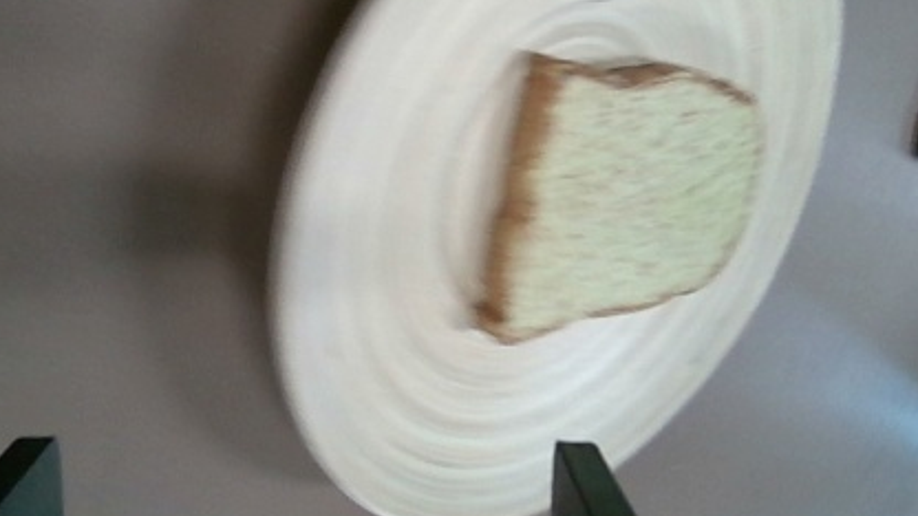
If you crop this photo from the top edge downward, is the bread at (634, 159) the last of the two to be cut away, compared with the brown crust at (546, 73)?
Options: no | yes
yes
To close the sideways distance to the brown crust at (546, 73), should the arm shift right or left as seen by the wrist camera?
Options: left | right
right
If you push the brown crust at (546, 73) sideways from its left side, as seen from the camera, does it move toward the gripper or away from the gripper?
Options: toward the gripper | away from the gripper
away from the gripper
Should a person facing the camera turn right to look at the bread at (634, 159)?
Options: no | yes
no
